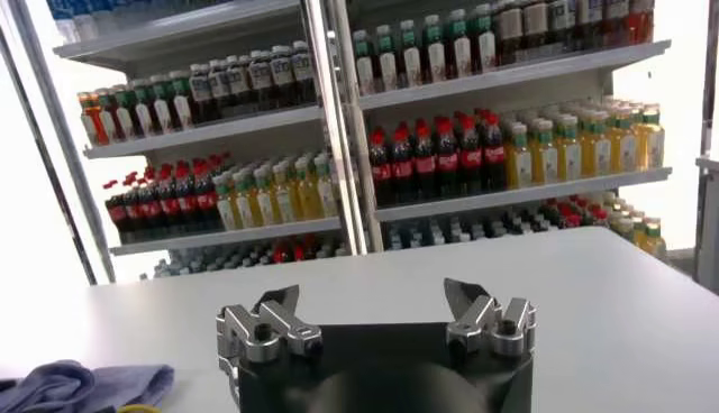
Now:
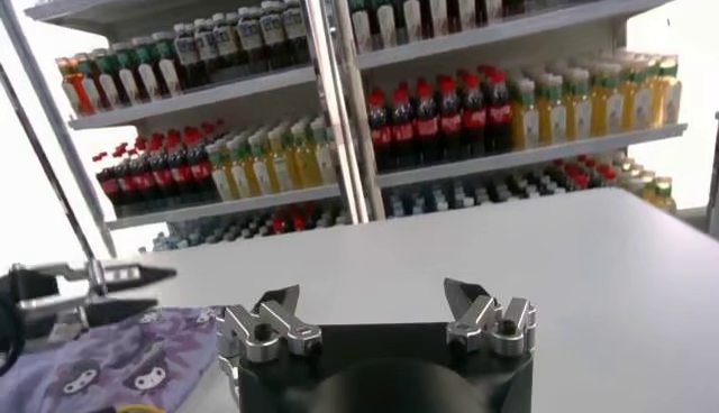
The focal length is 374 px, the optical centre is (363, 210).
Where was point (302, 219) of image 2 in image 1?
[302, 250]
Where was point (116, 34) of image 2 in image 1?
[135, 71]
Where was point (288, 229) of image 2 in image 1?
[288, 259]
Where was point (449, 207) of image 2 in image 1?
[446, 241]
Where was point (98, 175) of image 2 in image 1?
[107, 202]
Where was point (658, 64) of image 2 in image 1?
[642, 112]
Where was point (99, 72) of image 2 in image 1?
[117, 106]
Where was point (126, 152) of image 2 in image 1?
[135, 180]
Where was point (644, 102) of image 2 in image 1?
[630, 147]
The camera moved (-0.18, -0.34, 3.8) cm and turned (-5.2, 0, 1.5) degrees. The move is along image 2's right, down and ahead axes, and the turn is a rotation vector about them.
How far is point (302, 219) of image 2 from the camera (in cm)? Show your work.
In image 1: (302, 250)
Lens distortion: small
Corrected for the turn = (302, 250) rotated by (5.2, 0, -1.5) degrees = (303, 217)
Parallax in y = 217 - 219 = -2 px, too small to triangulate
Depth by eye ~ 129.4 cm
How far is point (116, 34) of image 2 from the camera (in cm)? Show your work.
In image 1: (135, 71)
Lens distortion: small
Corrected for the turn = (135, 71) rotated by (5.2, 0, -1.5) degrees = (122, 37)
Parallax in x = 122 - 116 = 6 px, too small to triangulate
Depth by eye ~ 148.1 cm
